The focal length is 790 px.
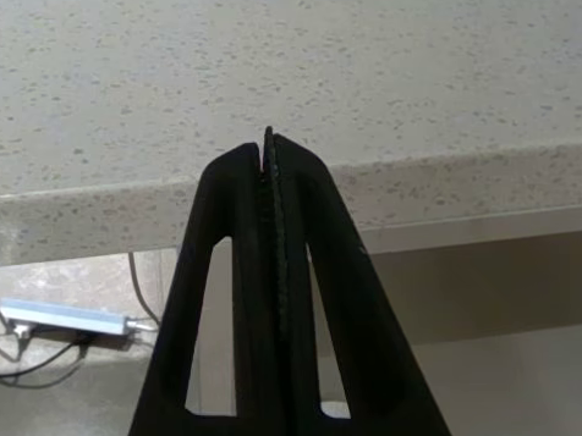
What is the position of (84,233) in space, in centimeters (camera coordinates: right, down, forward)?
(-8.3, 0.6, 30.5)

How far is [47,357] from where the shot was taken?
1273mm

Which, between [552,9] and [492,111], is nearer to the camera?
[492,111]

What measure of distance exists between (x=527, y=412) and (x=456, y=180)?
1.367 feet

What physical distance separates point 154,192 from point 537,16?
22.6cm

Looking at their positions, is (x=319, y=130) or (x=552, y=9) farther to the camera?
(x=552, y=9)

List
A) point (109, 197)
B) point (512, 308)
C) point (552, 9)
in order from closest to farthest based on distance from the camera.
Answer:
point (109, 197)
point (552, 9)
point (512, 308)

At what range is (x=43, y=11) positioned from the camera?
15.70 inches

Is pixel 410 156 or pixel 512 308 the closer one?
pixel 410 156

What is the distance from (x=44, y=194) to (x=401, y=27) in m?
0.201

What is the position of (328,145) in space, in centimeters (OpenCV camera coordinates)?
(1.4, -3.0, 33.2)

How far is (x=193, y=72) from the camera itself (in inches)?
14.41

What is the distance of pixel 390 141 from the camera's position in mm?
336

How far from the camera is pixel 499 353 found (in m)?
0.723

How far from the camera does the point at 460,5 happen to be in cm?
41.8

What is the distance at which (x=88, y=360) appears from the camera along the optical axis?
1.277 meters

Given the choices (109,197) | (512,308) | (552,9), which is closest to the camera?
(109,197)

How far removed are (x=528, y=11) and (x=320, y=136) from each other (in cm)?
15.3

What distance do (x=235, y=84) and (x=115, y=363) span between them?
100.2 centimetres

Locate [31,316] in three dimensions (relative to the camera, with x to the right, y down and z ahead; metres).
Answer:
(-0.456, 0.173, 1.322)

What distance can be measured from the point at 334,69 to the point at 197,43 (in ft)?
0.228

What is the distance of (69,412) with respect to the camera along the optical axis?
3.993ft

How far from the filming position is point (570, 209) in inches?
14.25
